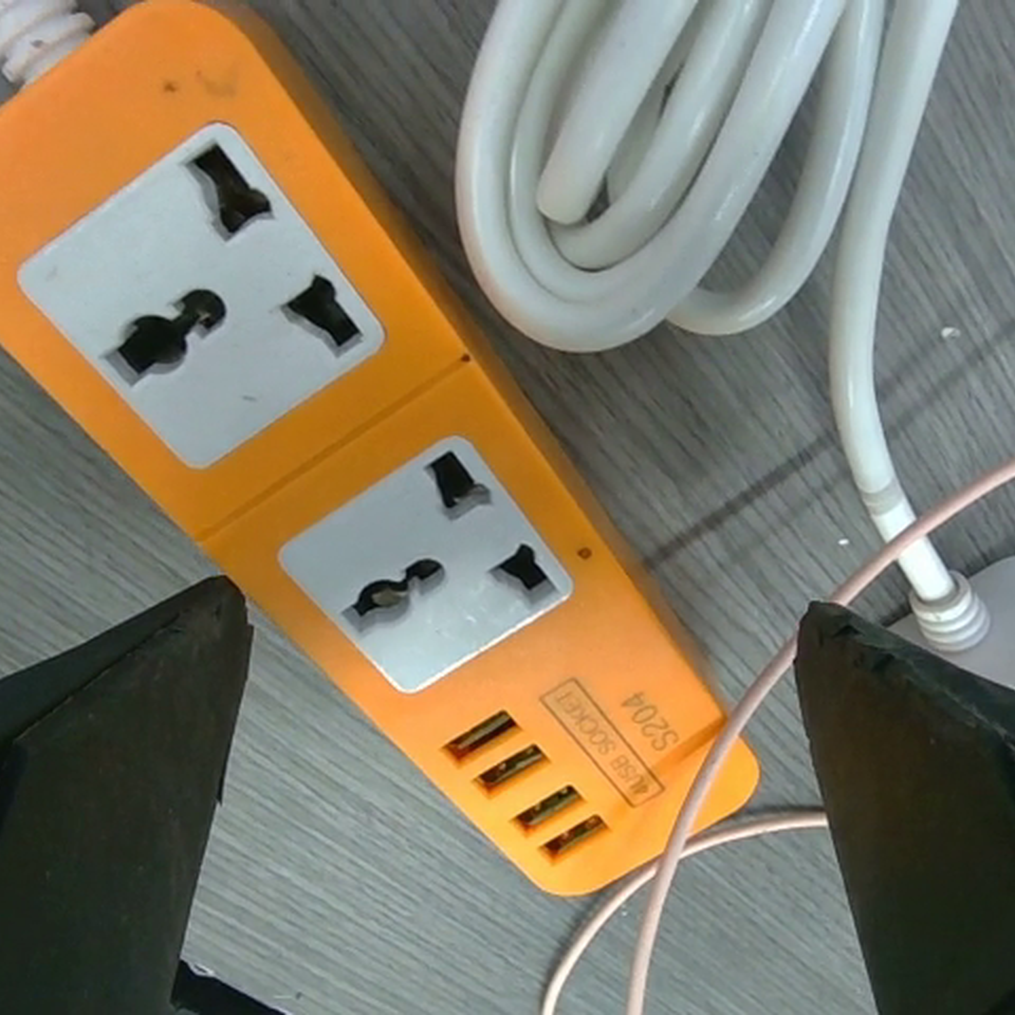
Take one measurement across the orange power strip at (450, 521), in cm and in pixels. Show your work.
Actual size ≈ 14.1 cm
Endpoints: (37, 84), (690, 775)
Size in pixels = √((690 - 37)² + (775 - 84)²) = 951 px
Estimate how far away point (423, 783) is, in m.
0.199
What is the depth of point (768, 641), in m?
0.195
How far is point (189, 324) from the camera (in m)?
0.117
